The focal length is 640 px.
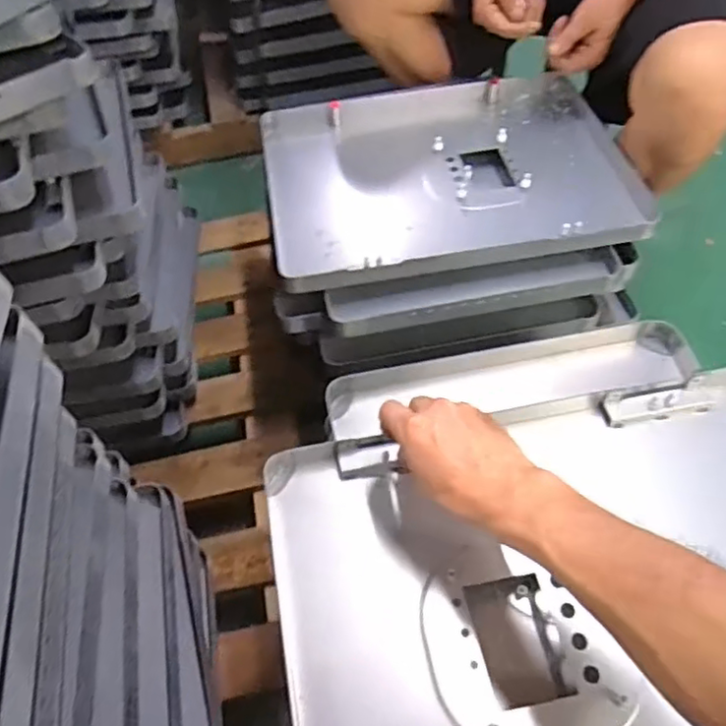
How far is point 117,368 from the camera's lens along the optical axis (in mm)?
975

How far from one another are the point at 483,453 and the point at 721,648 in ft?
0.573

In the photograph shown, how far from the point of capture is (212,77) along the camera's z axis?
1.580 metres

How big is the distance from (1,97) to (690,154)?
2.481 ft

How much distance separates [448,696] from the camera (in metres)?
0.444

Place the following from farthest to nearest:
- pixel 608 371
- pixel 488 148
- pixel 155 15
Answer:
pixel 155 15 > pixel 488 148 > pixel 608 371

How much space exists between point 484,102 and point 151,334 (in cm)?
59.3

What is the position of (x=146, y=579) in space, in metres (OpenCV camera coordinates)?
(-0.212, 0.212, 0.631)

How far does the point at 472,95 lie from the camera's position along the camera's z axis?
970 millimetres

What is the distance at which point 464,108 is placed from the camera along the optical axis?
963 mm

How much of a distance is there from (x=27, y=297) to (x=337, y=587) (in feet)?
1.541

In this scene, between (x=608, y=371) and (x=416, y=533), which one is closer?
(x=416, y=533)

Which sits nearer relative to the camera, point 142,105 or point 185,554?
point 185,554

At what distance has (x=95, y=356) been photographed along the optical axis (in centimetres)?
80.2

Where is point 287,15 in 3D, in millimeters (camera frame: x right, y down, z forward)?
(-156, -722, 1339)

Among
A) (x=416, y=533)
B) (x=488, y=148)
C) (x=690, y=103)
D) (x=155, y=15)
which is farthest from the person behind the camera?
(x=155, y=15)

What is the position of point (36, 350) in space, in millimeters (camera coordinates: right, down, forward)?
(-238, -9, 470)

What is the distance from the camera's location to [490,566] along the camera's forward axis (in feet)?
1.621

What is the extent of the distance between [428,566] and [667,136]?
632mm

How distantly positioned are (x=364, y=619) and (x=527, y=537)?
16.2 centimetres

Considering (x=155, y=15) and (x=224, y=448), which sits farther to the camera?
(x=155, y=15)

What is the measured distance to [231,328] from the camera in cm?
108.5

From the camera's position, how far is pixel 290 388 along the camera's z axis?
99.6cm
